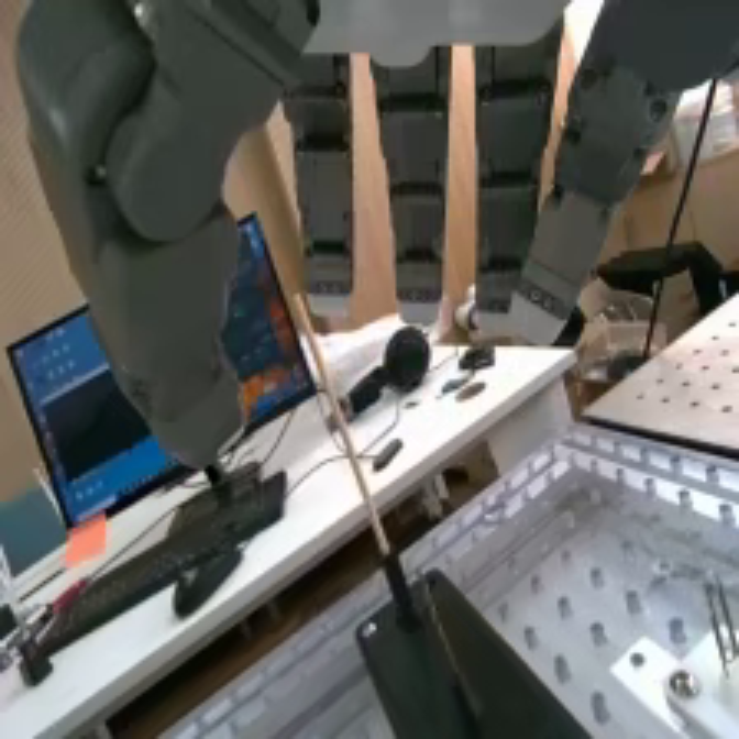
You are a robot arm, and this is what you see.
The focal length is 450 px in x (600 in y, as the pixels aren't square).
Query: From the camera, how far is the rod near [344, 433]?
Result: ~0.28 m
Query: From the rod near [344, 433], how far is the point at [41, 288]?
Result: ~2.69 m
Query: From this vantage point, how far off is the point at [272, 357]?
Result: ~0.97 m
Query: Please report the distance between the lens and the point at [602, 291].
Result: ~2.58 m
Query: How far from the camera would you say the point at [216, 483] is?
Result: ~1.02 m
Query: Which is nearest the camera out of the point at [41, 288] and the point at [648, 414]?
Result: the point at [648, 414]
